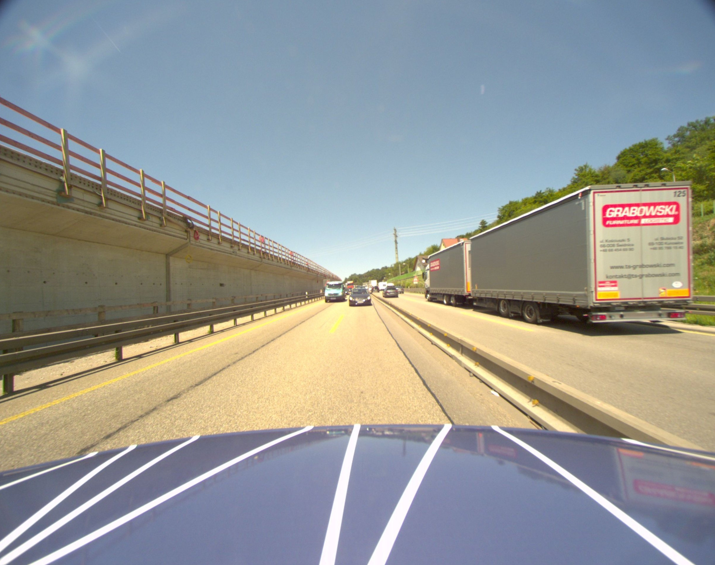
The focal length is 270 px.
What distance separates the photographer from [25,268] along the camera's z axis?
775cm

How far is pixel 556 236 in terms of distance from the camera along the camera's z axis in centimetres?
833

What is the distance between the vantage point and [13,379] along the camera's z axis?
4202mm

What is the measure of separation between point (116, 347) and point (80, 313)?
16.5 ft

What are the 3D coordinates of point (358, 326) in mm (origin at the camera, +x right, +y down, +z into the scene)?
(26, 1891, 11377)

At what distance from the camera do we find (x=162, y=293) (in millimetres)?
12929

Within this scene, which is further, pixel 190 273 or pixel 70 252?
pixel 190 273

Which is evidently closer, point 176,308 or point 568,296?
point 568,296

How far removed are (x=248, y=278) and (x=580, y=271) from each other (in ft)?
70.7

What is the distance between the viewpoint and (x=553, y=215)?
8359mm

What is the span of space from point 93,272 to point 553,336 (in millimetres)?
15651

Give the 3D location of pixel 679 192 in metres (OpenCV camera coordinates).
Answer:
(6.92, -1.92, 5.84)

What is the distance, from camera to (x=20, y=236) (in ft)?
25.2

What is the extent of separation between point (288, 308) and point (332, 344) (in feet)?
52.1

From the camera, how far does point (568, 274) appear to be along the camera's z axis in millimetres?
7842

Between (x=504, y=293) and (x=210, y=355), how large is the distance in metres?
11.0

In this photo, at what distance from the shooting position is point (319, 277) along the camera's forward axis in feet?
182

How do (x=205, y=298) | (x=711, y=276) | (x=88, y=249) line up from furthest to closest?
(x=205, y=298) > (x=88, y=249) > (x=711, y=276)

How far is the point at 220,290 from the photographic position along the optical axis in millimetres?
17926

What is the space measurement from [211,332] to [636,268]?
12773 millimetres

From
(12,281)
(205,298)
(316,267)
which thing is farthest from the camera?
(316,267)

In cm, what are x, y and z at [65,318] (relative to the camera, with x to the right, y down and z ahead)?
(-798, 99, 729)

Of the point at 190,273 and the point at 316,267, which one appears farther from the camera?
the point at 316,267
